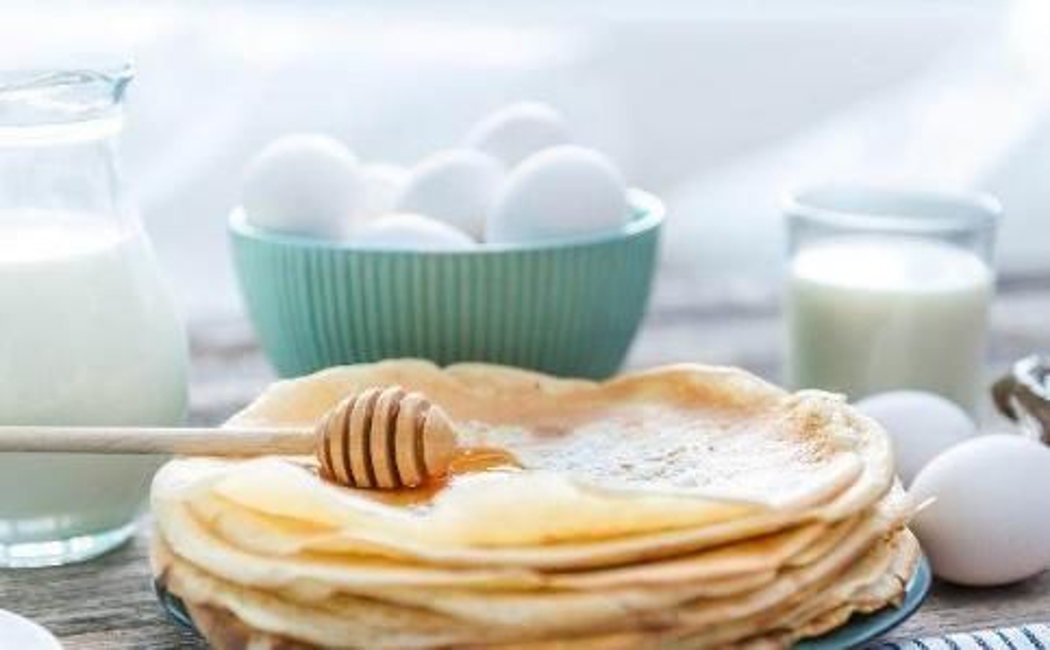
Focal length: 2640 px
Sanity check: how long is the glass rim at 892,218 really? A rough figure will do. Reply in plain English.
Physically, the glass rim at 892,218 is about 0.08m in length.

Roughly how long would you say the blue ceramic bowl at 453,301 is? A rough figure will do. Reply in plain English.
The estimated length of the blue ceramic bowl at 453,301 is 0.14m.

how long is the thing, the bowl of eggs at 448,253
A rough figure will do. Reply in plain English.
Lengthwise, the bowl of eggs at 448,253 comes in at around 0.15m.

